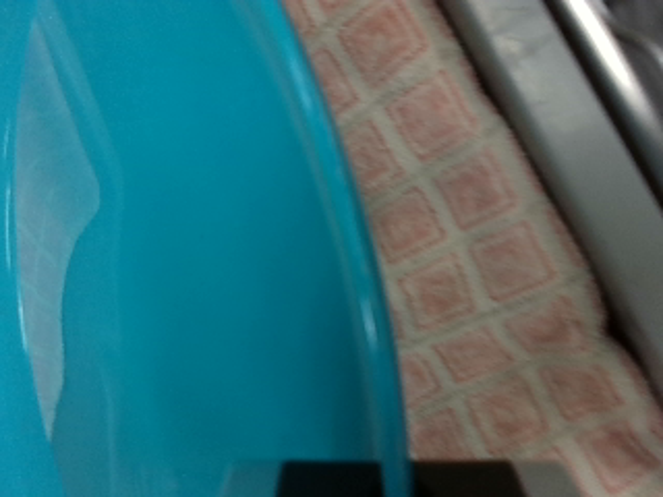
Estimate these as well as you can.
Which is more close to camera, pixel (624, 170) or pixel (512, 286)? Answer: Should be pixel (624, 170).
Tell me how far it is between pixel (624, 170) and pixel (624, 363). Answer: That's roughly 5.6 cm.
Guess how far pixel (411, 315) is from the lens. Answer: Depth: 17.7 cm.
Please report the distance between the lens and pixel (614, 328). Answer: The depth is 16.7 cm.
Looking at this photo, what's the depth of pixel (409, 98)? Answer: I'd say 16.1 cm.
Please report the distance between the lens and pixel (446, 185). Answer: The camera is 16.6 cm from pixel (446, 185).
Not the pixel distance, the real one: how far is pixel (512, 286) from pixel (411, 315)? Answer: Roughly 2.9 cm.
